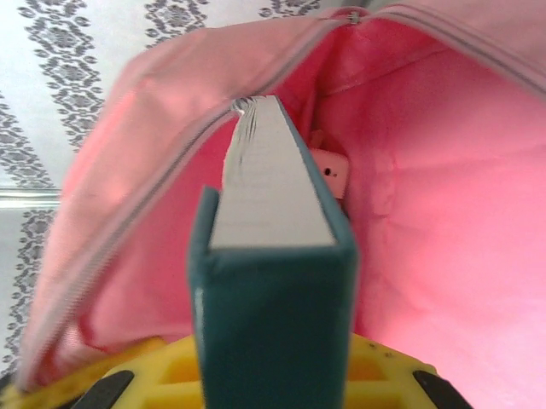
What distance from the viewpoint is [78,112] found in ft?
1.76

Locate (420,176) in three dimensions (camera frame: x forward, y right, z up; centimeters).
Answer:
(25.6, 11.2, 2.4)

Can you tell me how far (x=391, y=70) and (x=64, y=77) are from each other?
1.442 feet

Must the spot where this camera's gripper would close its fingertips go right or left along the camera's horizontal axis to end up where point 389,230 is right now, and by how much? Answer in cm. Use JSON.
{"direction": "right", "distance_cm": 9.7}

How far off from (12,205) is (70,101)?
381 mm

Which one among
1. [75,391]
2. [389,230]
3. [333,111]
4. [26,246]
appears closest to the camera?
[75,391]

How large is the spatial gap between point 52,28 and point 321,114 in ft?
1.10

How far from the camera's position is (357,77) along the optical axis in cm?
31.1

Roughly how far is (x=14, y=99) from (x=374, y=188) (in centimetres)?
53.1

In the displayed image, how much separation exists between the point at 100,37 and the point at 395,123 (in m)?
0.38

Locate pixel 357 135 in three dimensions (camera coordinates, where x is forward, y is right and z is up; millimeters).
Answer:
(322, 81, 70)

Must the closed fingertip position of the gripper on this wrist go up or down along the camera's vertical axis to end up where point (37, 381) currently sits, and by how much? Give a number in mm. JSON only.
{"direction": "down", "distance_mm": 38}

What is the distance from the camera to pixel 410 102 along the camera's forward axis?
0.26m

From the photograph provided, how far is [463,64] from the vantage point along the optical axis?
223mm

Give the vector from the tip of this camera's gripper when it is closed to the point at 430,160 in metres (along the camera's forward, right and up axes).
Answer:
(0.154, 0.116, 0.071)

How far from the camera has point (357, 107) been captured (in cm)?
32.1

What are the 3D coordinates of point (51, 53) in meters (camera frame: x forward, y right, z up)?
(0.427, -0.285, 0.199)

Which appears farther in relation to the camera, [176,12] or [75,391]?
[176,12]

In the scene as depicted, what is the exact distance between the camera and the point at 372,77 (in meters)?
0.30

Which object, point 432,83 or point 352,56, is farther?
point 352,56

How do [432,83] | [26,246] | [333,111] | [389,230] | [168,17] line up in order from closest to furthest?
[432,83] → [389,230] → [333,111] → [168,17] → [26,246]

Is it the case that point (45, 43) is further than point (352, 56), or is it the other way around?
point (45, 43)

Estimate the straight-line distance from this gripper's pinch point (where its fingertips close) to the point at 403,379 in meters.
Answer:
0.04

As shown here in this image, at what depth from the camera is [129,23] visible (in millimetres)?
403

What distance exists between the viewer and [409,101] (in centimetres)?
26.4

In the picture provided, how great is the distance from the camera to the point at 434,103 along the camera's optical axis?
244mm

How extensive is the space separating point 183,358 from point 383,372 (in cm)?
4.1
